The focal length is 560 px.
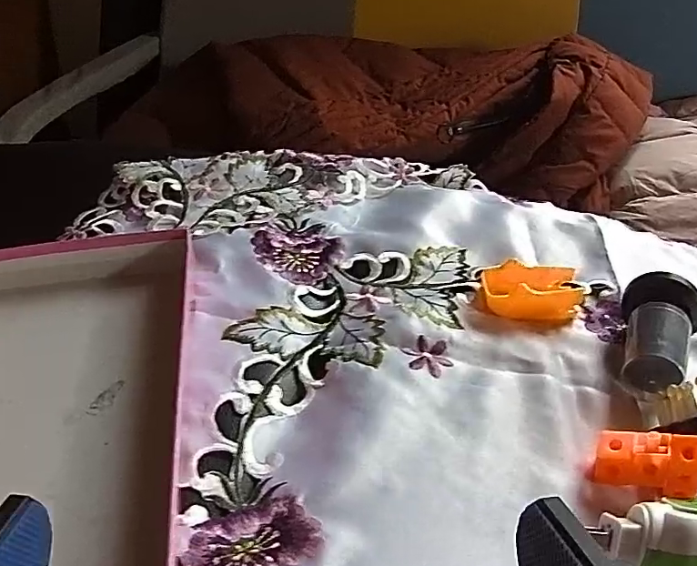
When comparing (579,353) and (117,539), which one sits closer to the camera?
(117,539)

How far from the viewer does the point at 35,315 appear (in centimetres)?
31.2

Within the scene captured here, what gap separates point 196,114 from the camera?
29.84 inches

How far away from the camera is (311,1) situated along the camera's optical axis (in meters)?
0.884

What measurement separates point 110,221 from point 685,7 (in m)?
0.955

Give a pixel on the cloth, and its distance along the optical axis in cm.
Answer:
(406, 519), 22.7 cm

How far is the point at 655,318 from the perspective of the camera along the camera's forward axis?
11.68 inches

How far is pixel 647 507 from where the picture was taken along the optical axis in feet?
0.666

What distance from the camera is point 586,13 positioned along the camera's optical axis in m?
0.801

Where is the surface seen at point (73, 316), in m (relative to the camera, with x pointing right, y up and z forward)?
(-0.168, -0.018, 0.313)

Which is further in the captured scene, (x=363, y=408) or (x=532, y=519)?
(x=363, y=408)

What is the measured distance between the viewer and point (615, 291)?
370 millimetres

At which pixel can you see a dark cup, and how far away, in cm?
[656, 341], 28.5 cm

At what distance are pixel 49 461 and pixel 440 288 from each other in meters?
0.250

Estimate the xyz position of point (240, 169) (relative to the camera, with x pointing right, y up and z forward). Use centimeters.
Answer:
(-8.5, 9.2, 44.1)

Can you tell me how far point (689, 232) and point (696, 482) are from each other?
41.0 cm

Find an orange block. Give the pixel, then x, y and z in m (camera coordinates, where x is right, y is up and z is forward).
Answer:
[649,459], at (0.147, -0.080, 0.232)

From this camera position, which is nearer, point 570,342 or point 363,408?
point 363,408

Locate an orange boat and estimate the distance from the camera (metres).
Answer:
(529, 291), 0.327 metres

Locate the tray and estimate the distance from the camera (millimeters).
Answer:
(15, 473), 221 millimeters

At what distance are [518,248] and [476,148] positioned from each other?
29.3 cm

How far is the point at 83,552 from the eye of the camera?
19.5cm
